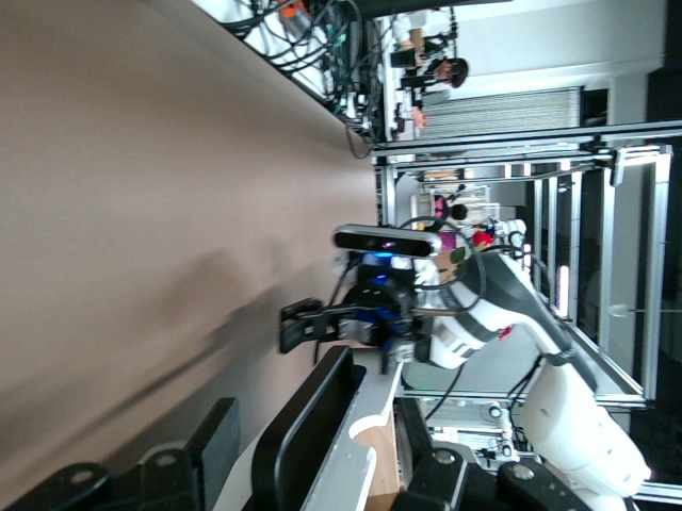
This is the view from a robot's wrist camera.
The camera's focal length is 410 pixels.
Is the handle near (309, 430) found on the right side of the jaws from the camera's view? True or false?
False.
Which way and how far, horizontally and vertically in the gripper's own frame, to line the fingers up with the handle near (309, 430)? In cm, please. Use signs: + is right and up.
(-1.0, -4.5)
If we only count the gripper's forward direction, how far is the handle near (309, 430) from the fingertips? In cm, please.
7.4
